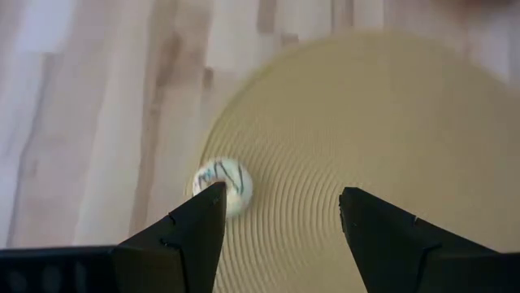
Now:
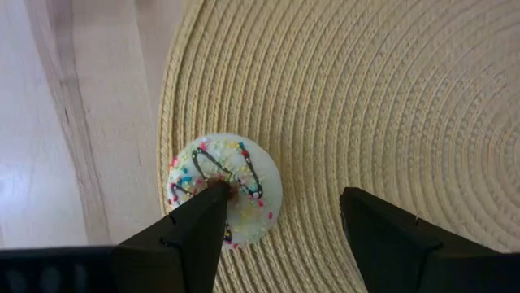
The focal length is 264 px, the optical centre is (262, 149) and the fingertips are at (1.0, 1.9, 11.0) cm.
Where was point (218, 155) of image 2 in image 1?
[227, 167]
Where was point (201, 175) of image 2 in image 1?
[216, 176]
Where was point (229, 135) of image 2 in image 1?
[234, 160]
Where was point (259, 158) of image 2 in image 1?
[246, 174]
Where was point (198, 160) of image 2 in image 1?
[216, 167]
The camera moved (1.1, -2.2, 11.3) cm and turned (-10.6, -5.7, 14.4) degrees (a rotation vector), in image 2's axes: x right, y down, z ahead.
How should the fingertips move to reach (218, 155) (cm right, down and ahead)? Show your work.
Same point in image 1: (227, 167)
Lens distortion: small
Corrected for the turn = (227, 167) rotated by (10.6, 5.7, -14.4) degrees = (253, 123)
Parallax in x = 253 - 218 = 35 px
Pixels from centre = 253 - 262 = -9 px
Depth = (focal length * move right - pixels from centre * move ahead) / parallax = (264 * 1.1 - (-9) * 11.3) / 35 = (290.4 - (-101.7)) / 35 = 392.1 / 35 = 11.2 cm
Right of the camera = (x - centre x) * depth / focal length = (218 - 262) * 11.2 / 264 = -1.9 cm
Down from the camera = (y - centre y) * depth / focal length = (155 - 149) * 11.2 / 264 = 0.3 cm
From the fingertips = (right, down, depth) - fingertips = (-1.9, 0.3, 11.2) - (1.0, 1.9, 11.0) = (-2.9, -1.6, 0.2) cm
Between the fingers? maybe
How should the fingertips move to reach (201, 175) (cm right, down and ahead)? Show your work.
Same point in image 1: (216, 176)
Lens distortion: small
Corrected for the turn = (216, 176) rotated by (10.6, 5.7, -14.4) degrees = (245, 135)
Parallax in x = 245 - 201 = 44 px
Pixels from centre = 245 - 262 = -17 px
Depth = (focal length * move right - pixels from centre * move ahead) / parallax = (264 * 1.1 - (-17) * 11.3) / 44 = (290.4 - (-192.1)) / 44 = 482.5 / 44 = 11.0 cm
Right of the camera = (x - centre x) * depth / focal length = (201 - 262) * 11.0 / 264 = -2.5 cm
Down from the camera = (y - centre y) * depth / focal length = (175 - 149) * 11.0 / 264 = 1.1 cm
From the fingertips = (right, down, depth) - fingertips = (-2.5, 1.1, 11.0) - (1.0, 1.9, 11.0) = (-3.5, -0.8, 0.0) cm
Between the fingers? maybe
